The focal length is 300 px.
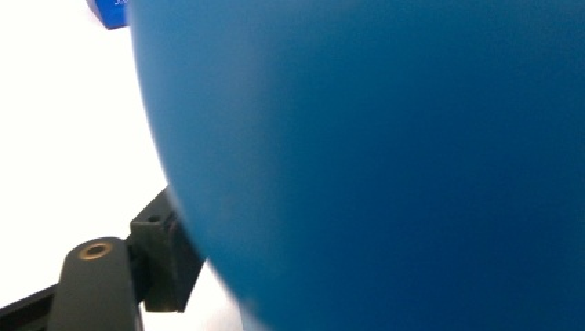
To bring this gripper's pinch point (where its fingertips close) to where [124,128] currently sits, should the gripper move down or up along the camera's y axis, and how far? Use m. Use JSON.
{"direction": "up", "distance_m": 0.036}

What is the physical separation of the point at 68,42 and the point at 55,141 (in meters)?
0.183

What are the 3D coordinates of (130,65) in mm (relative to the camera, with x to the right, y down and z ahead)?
(-170, -105, 314)

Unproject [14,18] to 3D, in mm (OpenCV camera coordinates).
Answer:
(-356, -188, 384)

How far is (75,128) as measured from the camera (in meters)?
0.245

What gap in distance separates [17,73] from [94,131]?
0.142 metres

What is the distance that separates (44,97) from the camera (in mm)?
273

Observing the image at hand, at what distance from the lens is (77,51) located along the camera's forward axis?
1.084 feet

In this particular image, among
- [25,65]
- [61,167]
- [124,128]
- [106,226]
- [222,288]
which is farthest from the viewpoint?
[25,65]

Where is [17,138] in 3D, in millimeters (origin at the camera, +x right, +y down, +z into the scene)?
(-218, -21, 236)

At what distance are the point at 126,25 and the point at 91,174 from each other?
25.4cm

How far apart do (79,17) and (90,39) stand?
0.257ft

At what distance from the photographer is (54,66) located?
30.9 cm

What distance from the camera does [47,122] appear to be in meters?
0.250

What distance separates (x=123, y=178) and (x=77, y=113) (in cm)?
9.9

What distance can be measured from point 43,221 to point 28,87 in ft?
0.571

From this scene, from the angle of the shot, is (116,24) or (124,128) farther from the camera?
(116,24)

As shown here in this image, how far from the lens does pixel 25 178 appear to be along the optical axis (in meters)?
0.209

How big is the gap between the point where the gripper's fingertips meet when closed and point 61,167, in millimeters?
205

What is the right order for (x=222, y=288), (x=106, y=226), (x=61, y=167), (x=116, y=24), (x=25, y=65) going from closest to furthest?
(x=222, y=288), (x=106, y=226), (x=61, y=167), (x=25, y=65), (x=116, y=24)

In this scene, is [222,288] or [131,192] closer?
[222,288]

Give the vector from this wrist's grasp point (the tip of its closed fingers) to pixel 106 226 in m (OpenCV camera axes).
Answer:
(-0.123, 0.032, 0.072)

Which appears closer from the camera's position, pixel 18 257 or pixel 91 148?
pixel 18 257

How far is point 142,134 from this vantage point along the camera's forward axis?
0.794ft

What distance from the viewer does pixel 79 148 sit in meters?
0.230

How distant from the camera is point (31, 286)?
0.522 ft
